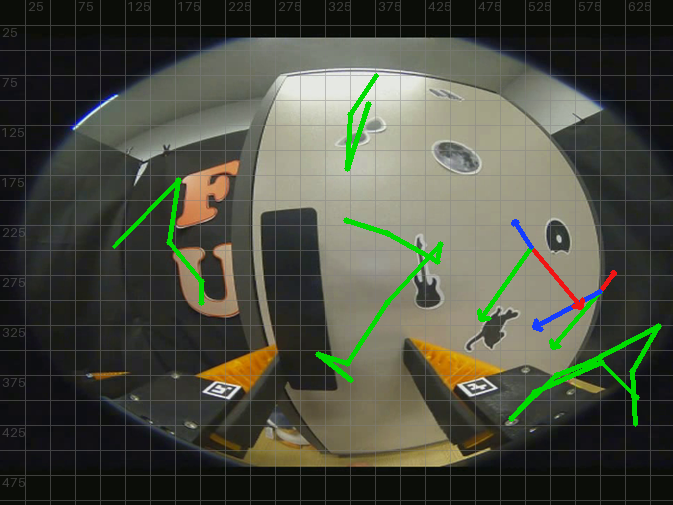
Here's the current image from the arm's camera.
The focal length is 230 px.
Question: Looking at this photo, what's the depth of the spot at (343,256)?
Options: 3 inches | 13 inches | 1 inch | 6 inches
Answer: 6 inches

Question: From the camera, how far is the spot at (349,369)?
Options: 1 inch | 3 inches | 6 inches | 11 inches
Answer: 6 inches

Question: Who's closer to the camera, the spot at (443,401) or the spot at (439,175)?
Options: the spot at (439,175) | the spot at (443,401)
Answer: the spot at (443,401)

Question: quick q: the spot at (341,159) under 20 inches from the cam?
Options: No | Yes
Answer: Yes

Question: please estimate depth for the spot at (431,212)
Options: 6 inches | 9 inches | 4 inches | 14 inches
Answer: 6 inches

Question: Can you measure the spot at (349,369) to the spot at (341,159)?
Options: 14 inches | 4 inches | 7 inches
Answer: 7 inches

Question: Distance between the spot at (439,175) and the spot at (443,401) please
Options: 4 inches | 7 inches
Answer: 7 inches

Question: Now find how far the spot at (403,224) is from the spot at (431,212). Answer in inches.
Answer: 1 inch

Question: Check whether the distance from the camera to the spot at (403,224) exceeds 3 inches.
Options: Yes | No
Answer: Yes

